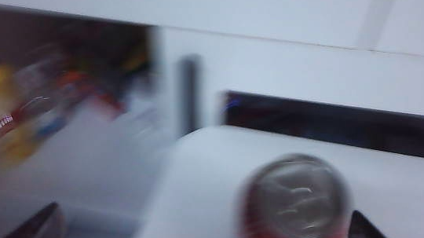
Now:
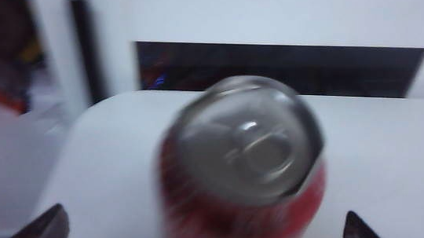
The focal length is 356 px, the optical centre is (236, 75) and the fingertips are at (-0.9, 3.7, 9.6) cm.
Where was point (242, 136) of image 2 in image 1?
[295, 196]
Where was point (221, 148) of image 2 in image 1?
[281, 201]
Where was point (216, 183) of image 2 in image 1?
[276, 224]
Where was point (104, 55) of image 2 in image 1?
[204, 97]
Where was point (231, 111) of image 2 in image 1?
[290, 177]
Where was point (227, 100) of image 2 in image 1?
[290, 169]
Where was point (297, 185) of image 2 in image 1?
[327, 233]
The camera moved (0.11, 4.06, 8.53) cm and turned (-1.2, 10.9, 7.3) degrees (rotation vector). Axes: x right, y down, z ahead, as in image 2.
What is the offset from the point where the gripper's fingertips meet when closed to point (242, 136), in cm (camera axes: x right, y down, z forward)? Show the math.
Same point in image 1: (295, 196)
Lens distortion: small
With the camera's turn undone = (295, 196) rotated by (1.2, -10.9, -7.3) degrees = (241, 182)
Shift in y = 182 − 136 = 46 px
Pixels from centre = 182 − 75 = 107 px
Depth = (focal length × move down − pixels from centre × move ahead) / shift = (356 × 4.06 − 107 × 8.53) / 46 = (1445.36 − 912.71) / 46 = 532.65 / 46 = 11.6 cm
Right of the camera = (x − centre x) × depth / focal length = (242 − 236) × 11.6 / 356 = 0.2 cm
Down from the camera = (y − centre y) × depth / focal length = (136 − 75) × 11.6 / 356 = 2.0 cm
Offset = (right, down, depth) − fingertips = (0.2, 2.0, 11.6) − (-0.9, 3.7, 9.6) = (1.1, -1.7, 2.0) cm
Is that point where the fingertips would close? no
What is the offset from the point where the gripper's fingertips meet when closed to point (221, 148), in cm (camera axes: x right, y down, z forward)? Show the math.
Same point in image 1: (281, 201)
Lens distortion: small
With the camera's turn undone = (281, 201) rotated by (1.2, -10.9, -7.3) degrees = (228, 189)
Shift in y = 189 − 148 = 41 px
Pixels from centre = 189 − 75 = 114 px
Depth = (focal length × move down − pixels from centre × move ahead) / shift = (356 × 4.06 − 114 × 8.53) / 41 = (1445.36 − 972.42) / 41 = 472.94 / 41 = 11.5 cm
Right of the camera = (x − centre x) × depth / focal length = (221 − 236) × 11.5 / 356 = -0.5 cm
Down from the camera = (y − centre y) × depth / focal length = (148 − 75) × 11.5 / 356 = 2.4 cm
Offset = (right, down, depth) − fingertips = (-0.5, 2.4, 11.5) − (-0.9, 3.7, 9.6) = (0.4, -1.3, 1.9) cm
Is that point where the fingertips would close? no
